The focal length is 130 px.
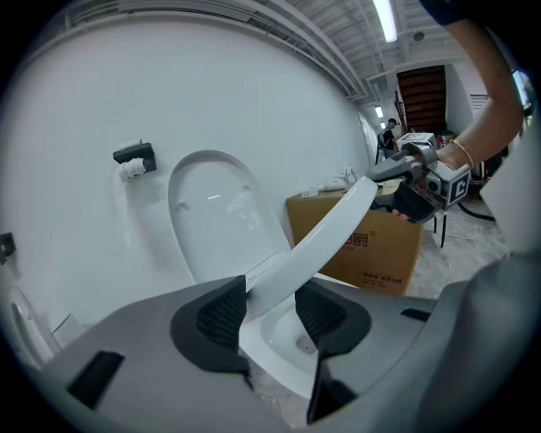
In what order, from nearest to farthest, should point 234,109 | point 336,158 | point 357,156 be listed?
point 234,109 → point 336,158 → point 357,156

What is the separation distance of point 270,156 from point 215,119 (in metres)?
0.420

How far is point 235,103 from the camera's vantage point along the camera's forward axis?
2.114 ft

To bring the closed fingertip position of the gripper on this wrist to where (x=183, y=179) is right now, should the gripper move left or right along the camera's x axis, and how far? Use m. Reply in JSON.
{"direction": "left", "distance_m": 0.300}

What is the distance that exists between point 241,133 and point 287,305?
913 millimetres

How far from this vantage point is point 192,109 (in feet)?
1.646

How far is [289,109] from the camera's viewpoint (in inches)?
36.76

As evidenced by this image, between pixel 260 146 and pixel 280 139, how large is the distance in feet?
0.677

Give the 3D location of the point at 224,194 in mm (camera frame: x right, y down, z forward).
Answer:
(-175, -81, 461)

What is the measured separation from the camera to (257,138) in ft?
2.504

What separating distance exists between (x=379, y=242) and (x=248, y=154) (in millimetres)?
866

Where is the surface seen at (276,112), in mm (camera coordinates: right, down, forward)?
(47, -824, 851)

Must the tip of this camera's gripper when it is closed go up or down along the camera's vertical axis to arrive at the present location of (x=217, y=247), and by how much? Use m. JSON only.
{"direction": "down", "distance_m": 0.053}

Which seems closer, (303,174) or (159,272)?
(159,272)

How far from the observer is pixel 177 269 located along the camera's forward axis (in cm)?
51.9

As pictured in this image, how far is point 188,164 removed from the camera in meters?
0.384

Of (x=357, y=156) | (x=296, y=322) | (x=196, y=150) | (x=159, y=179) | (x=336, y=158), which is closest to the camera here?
(x=296, y=322)

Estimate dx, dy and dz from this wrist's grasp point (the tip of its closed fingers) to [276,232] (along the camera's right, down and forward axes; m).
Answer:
(0.017, 0.013, 0.427)

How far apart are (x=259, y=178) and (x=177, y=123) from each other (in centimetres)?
55.4

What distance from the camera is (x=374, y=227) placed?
50.5 cm

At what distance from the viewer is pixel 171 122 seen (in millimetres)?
451

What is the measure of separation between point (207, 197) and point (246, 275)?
316mm

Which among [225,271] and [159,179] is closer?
[225,271]

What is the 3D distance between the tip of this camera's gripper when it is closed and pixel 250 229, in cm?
40.6

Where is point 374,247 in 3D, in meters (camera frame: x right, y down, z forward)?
(0.518, 0.154, 0.525)

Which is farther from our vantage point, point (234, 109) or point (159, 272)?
point (234, 109)

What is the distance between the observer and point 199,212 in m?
0.396
